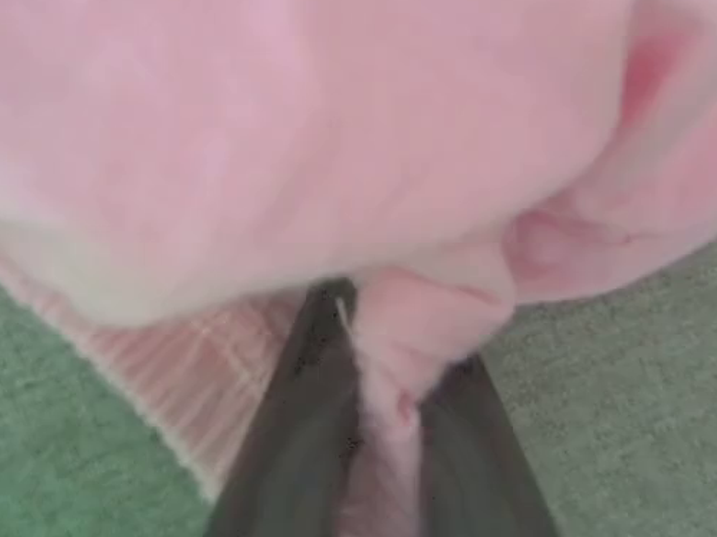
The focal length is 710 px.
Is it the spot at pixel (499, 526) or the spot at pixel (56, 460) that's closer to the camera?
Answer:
the spot at pixel (499, 526)
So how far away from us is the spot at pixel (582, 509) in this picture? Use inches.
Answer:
approx. 4.0 in
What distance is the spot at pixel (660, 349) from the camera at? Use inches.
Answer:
approx. 4.0 in
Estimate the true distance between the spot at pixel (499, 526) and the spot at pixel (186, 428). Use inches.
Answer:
approx. 1.6 in
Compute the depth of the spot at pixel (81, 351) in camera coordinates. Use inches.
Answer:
approx. 3.5 in
